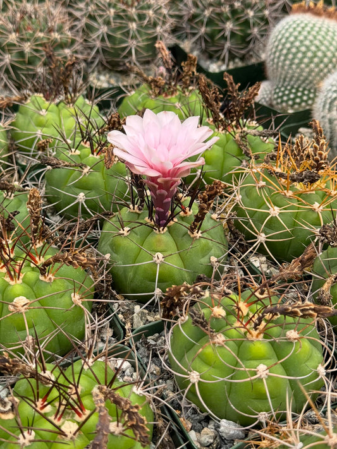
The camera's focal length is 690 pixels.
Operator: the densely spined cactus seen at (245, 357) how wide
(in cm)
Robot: around 6.8 centimeters
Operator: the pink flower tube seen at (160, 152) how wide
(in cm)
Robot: around 5.0 centimeters
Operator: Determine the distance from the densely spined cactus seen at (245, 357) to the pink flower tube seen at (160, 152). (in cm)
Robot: around 9.6 centimeters
